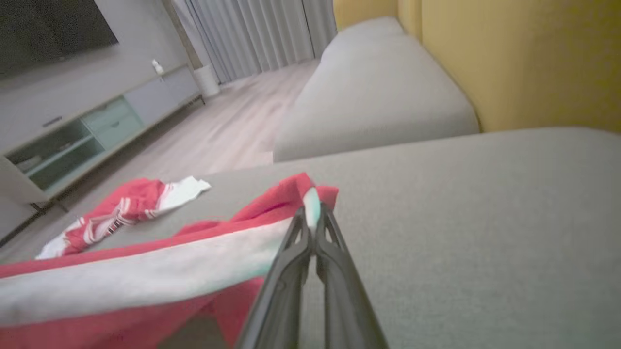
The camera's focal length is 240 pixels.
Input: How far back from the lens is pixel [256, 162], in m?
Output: ~1.399 metres
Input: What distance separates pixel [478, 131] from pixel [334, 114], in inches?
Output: ~14.6 inches
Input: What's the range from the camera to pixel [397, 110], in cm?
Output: ~62.4 centimetres
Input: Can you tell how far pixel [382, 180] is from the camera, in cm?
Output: ~37.0 centimetres
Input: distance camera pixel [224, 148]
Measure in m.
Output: ~1.719 metres
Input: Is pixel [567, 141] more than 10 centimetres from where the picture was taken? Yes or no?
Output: yes
